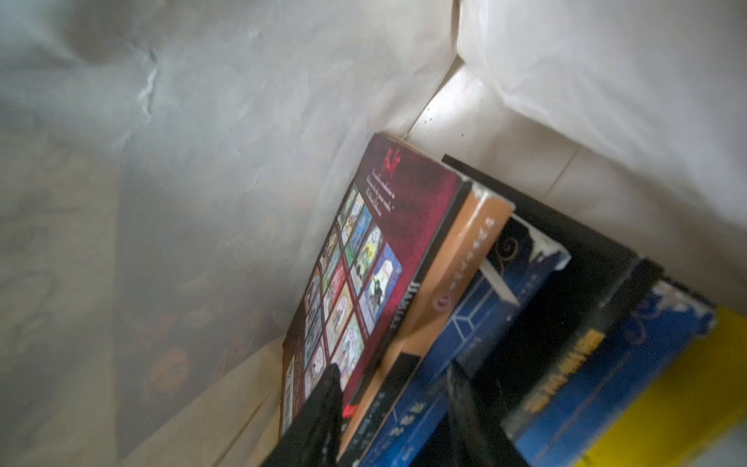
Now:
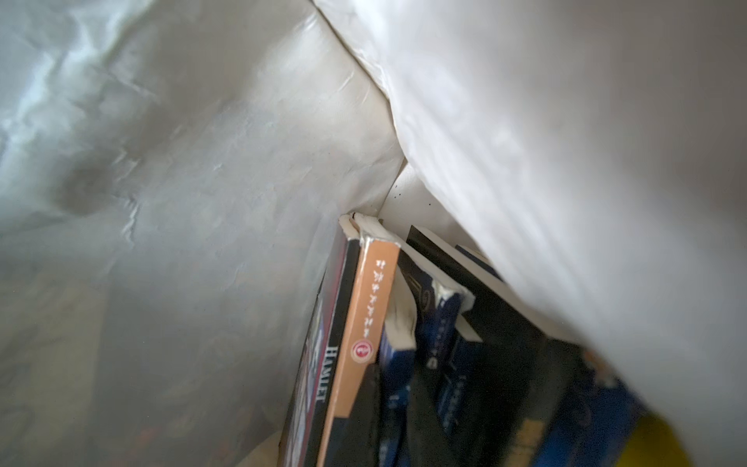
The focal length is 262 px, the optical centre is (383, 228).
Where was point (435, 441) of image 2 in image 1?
on the gripper
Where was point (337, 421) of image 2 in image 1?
on the gripper
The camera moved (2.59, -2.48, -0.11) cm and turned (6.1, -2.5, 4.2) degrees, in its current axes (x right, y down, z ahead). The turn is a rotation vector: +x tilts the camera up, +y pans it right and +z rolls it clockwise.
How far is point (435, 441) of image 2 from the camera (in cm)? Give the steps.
Same point in image 1: it moves with the camera, so can't triangulate
Estimated depth ≈ 6.3 cm
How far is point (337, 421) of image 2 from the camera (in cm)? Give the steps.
Same point in image 1: it moves with the camera, so can't triangulate
Estimated depth ≈ 7.0 cm
